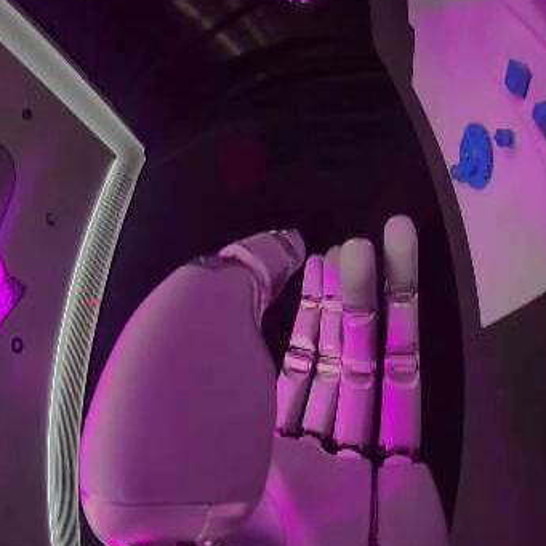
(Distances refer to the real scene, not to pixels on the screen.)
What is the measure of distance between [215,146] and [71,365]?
4.711ft

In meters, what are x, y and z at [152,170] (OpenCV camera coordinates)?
(-0.844, -0.615, 1.380)

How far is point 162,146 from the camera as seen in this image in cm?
143.8

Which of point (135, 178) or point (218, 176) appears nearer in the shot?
point (218, 176)

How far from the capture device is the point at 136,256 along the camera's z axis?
3.721 feet

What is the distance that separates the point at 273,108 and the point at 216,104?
48.3 cm

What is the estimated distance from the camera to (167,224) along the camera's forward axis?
3.520 feet

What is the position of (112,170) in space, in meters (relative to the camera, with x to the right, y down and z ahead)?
(-1.223, -0.685, 1.375)

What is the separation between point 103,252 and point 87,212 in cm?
27.6

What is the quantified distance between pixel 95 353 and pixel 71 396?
30.7 centimetres

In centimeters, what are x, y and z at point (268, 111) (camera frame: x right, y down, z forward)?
(-1.4, -64.3, 99.0)

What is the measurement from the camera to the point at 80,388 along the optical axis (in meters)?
1.014

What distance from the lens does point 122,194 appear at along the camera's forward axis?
4.631 feet

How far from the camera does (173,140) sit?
1371 millimetres

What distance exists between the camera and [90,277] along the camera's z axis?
1.178 metres

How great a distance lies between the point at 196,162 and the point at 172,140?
0.478 metres

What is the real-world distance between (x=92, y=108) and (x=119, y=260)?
1188 millimetres

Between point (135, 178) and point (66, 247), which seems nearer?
point (66, 247)

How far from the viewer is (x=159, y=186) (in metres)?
1.249

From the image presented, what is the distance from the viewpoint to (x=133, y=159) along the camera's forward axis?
1517 millimetres
